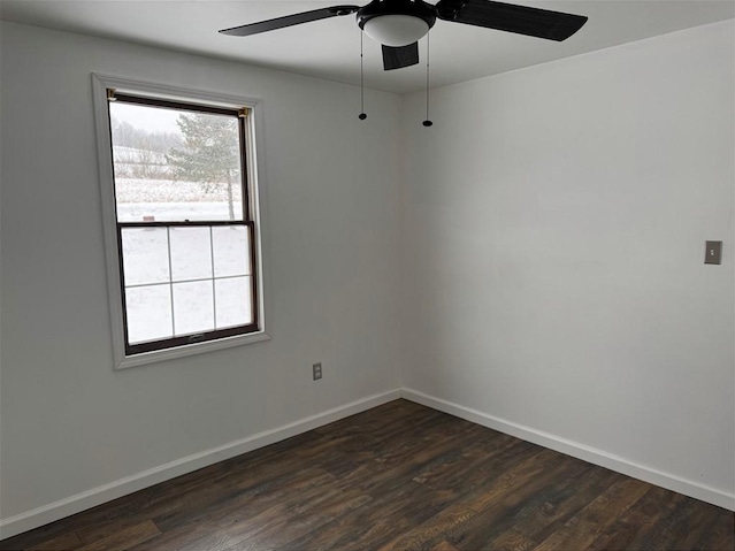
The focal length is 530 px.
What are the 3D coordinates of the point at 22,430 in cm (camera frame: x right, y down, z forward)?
(-168, 76, 258)

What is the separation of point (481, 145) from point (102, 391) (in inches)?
109

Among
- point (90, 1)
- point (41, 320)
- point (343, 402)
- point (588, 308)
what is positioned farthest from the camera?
point (343, 402)

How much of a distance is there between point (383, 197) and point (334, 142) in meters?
0.61

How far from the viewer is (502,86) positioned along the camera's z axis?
11.3 feet

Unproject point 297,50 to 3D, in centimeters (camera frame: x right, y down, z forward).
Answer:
(-39, -124, 292)

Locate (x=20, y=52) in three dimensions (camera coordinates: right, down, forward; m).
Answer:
(-1.61, -1.03, 2.46)

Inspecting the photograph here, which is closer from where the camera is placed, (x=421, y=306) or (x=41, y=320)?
(x=41, y=320)

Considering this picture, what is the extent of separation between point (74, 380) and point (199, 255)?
946mm

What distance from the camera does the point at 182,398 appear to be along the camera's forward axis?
3129 mm

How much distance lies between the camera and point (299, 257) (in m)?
3.60

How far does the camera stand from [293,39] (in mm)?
2730

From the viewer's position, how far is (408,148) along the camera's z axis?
4.11 m

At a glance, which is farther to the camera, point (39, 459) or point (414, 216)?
point (414, 216)

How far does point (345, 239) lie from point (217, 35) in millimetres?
1645

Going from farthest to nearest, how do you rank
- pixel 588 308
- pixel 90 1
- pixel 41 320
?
pixel 588 308, pixel 41 320, pixel 90 1

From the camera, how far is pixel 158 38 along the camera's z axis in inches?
106

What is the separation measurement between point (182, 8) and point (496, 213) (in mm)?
2237

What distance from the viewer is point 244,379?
11.2ft

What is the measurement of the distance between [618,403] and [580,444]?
1.28 feet

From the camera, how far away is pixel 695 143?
2669mm

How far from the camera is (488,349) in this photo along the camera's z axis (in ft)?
12.2
